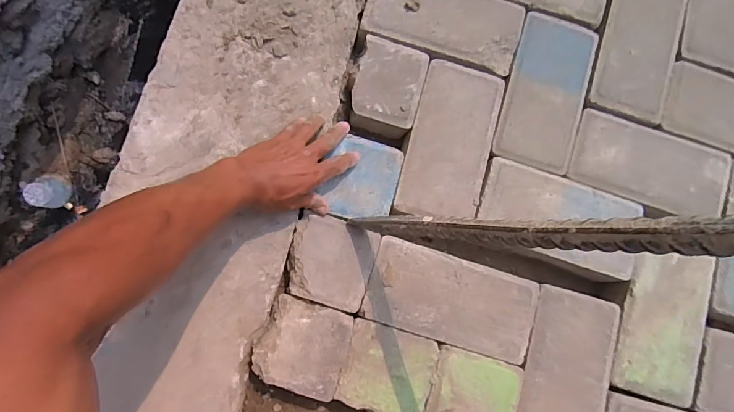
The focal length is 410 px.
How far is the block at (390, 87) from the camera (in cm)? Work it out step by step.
Edge pixels: (398, 43), (374, 133)
True size ~ 12.6 cm
Size in the image = sqrt((398 - 374)**2 + (133 - 43)**2) = 93 px
Distance from the camera = focal length * true size / size in the image = 410 * 12.6 / 93 = 55.5 cm
